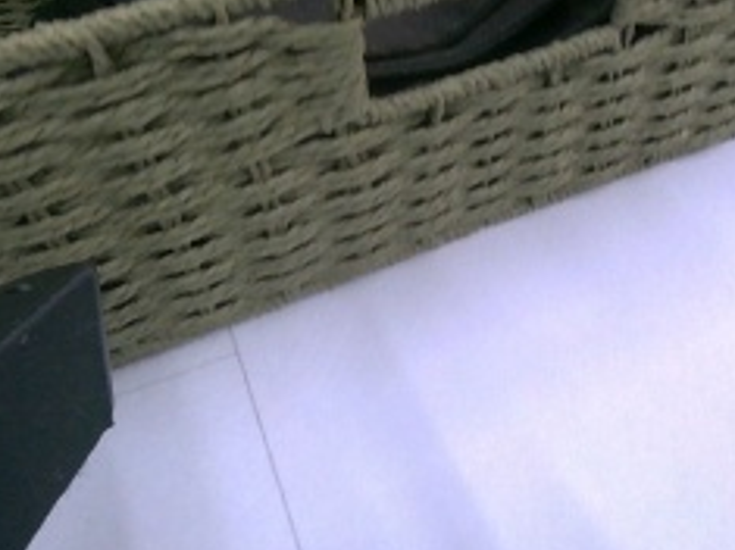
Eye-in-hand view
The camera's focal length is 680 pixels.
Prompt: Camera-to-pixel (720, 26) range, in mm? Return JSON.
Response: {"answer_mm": 216}

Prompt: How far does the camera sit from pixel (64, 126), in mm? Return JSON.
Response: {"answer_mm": 152}

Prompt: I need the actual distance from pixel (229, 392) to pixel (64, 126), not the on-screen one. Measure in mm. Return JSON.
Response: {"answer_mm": 101}

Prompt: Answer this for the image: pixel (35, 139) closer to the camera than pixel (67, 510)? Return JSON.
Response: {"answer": true}

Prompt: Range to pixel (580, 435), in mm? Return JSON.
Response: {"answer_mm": 208}

